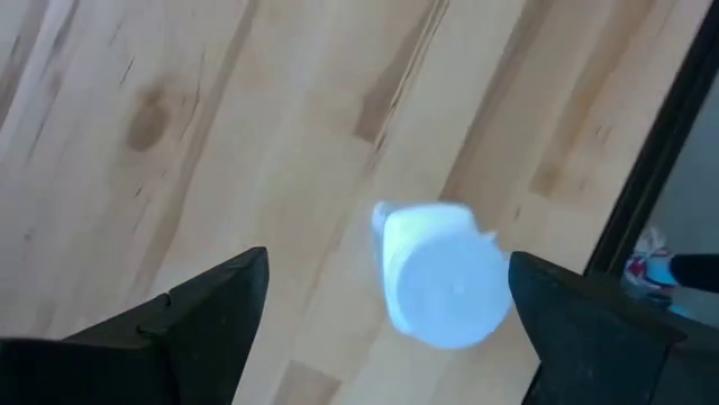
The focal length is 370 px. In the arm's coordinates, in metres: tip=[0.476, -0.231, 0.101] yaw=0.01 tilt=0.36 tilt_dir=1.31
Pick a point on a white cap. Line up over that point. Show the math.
White cap: pixel (451, 286)
Spot straight below the gripper: (389, 263)
Error right in the image: about 0.021 m
Error up in the image: about -0.008 m
Image right, in the arm's axes = (cos(yaw), sin(yaw)) = (cos(0.01), sin(0.01)) = (1.000, 0.010)
Image up, in the arm's axes = (-sin(yaw), cos(yaw)) = (-0.010, 1.000)
Move = error right * image right + error up * image up = 0.021 * (1.000, 0.010) + (-0.008) * (-0.010, 1.000) = (0.021, -0.008) m
Target = tip + move = (0.476, -0.231) + (0.021, -0.008) = (0.497, -0.239) m
Distance to move = sqrt(0.021^2 + (-0.008)^2) = 0.022 m
Lined up already (within 0.02 m)? 0.022 >= 0.02, so no
